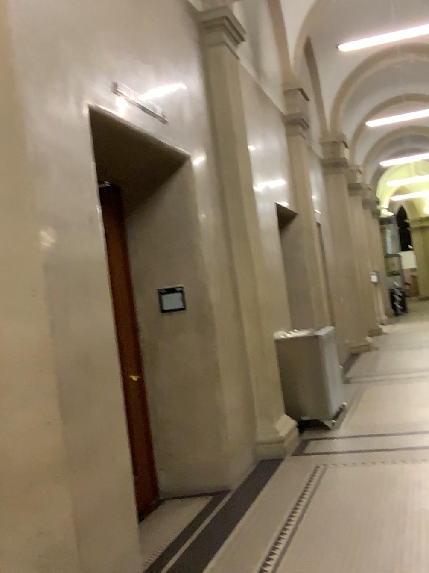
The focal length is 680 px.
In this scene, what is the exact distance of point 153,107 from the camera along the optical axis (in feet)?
15.3

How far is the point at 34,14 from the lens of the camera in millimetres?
3384

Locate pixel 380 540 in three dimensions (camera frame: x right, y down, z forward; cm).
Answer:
(94, 144, 387)

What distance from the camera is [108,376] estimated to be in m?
3.49

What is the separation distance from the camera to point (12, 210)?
265cm

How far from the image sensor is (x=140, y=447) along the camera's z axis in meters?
4.49

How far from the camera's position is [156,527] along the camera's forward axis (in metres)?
4.44

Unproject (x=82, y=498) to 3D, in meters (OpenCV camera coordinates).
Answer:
(-0.62, 1.00, 3.24)

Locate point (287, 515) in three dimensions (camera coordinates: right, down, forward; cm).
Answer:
(48, 149, 448)

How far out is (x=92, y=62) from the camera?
3989mm

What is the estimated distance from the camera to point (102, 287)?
3.70 meters

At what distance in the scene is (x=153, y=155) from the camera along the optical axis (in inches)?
195

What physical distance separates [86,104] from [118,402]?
66.2 inches
